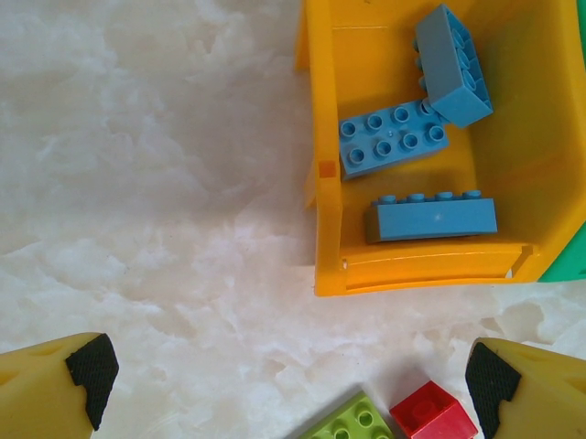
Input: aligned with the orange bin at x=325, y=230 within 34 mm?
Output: yes
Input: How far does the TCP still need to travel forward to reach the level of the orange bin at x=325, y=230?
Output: The orange bin at x=325, y=230 is 7 cm ahead.
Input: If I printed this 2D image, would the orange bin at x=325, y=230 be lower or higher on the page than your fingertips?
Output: In the 2D image, the orange bin at x=325, y=230 appears higher than the fingertips.
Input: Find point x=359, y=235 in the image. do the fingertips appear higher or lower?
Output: In the image, the fingertips appear lower than point x=359, y=235.
